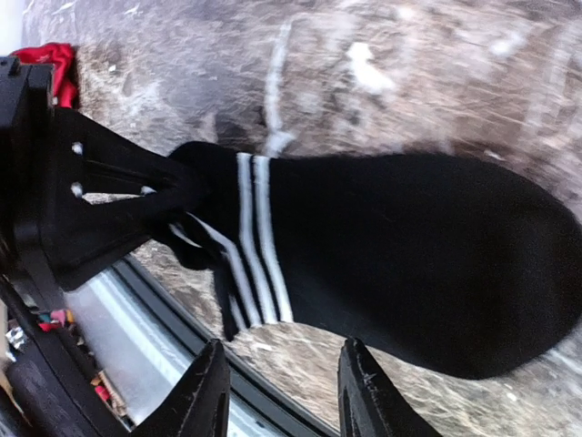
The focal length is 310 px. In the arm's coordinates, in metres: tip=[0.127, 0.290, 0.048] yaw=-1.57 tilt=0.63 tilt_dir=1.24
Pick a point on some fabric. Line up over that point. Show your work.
Fabric: pixel (441, 259)
Going straight down, the gripper lands at: (335, 323)
Gap right in the image ≈ 0.038 m
Gap up in the image ≈ 0.038 m
Image right, in the arm's axes = (cos(yaw), sin(yaw)) = (cos(-1.57), sin(-1.57)) = (0.001, -1.000)
Image up, in the arm's axes = (-sin(yaw), cos(yaw)) = (1.000, 0.001)
Move = gap right · image right + gap up · image up = 0.038 · (0.001, -1.000) + 0.038 · (1.000, 0.001) = (0.038, -0.038) m
Target = tip + move = (0.127, 0.290) + (0.038, -0.038) = (0.165, 0.252) m
Length of the move = √(0.038² + (-0.038)²) = 0.054 m
Lined up already (within 0.02 m)? 0.054 ≥ 0.02, so no
